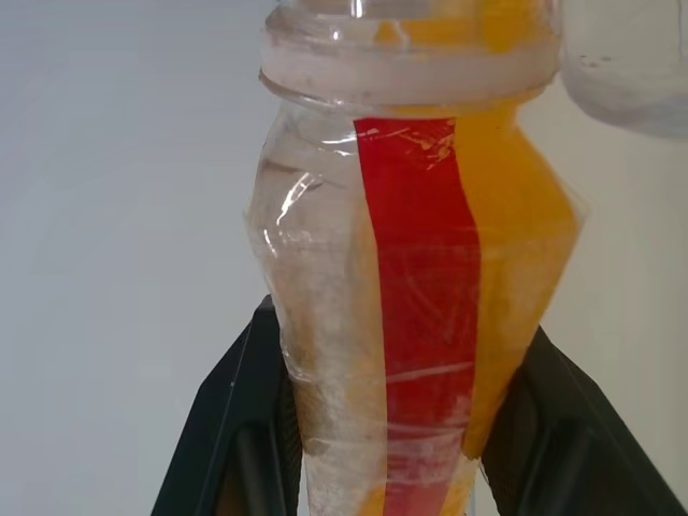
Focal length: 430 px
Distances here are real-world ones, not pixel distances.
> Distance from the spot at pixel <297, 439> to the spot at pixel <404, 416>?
It's about 0.021 m.
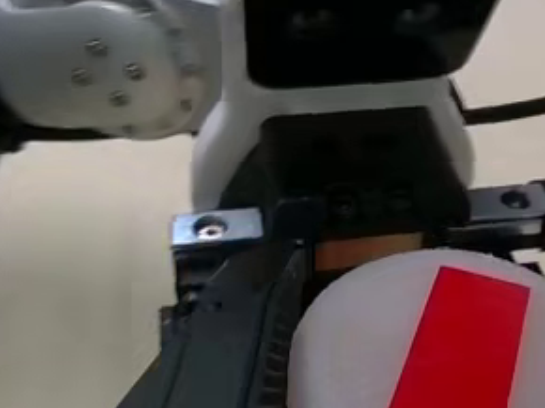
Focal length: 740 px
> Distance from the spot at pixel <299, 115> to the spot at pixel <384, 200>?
It's about 0.023 m.
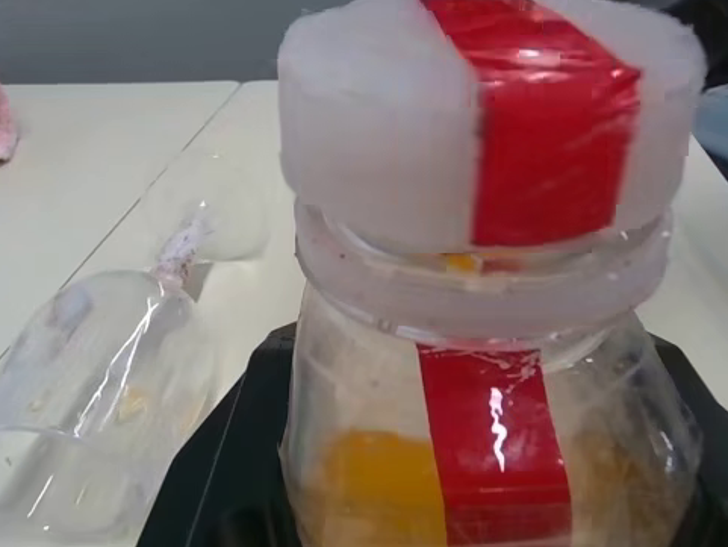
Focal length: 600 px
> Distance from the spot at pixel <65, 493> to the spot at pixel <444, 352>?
It's about 0.195 m.
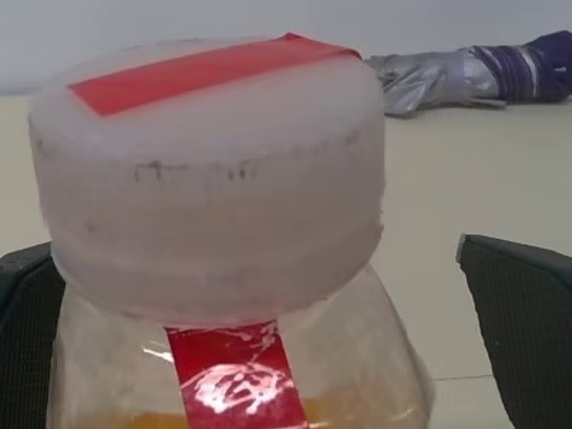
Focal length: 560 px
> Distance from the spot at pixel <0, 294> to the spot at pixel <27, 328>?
It's about 0.006 m.
